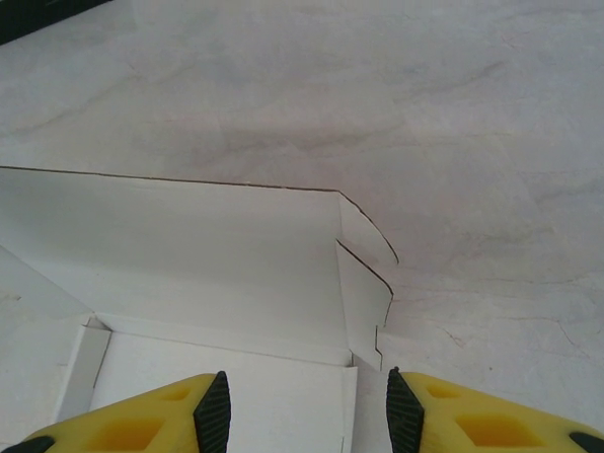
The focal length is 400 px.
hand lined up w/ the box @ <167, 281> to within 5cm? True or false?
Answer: false
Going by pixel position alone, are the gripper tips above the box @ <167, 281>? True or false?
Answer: False.
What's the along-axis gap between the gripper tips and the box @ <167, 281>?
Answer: 11.4cm or so.
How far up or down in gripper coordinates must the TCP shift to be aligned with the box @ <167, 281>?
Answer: Move the gripper 3.9cm down.
